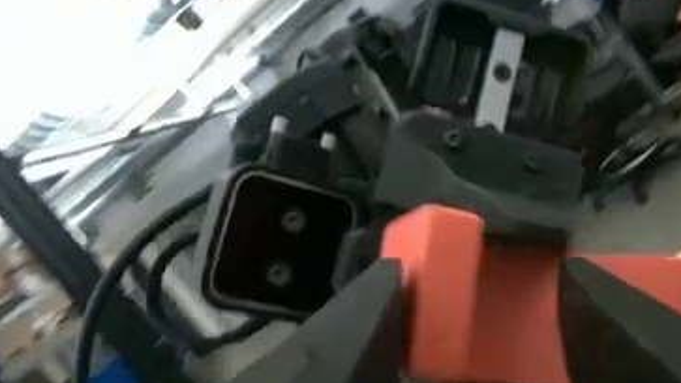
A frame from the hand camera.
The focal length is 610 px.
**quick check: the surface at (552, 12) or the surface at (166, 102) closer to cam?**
surface at (552, 12)

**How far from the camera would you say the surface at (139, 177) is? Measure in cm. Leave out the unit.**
489

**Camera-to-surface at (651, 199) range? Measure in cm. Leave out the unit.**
276

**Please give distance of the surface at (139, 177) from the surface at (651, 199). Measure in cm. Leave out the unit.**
370

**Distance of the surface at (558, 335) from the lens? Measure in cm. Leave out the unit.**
11

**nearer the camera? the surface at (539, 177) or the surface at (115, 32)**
surface at (539, 177)

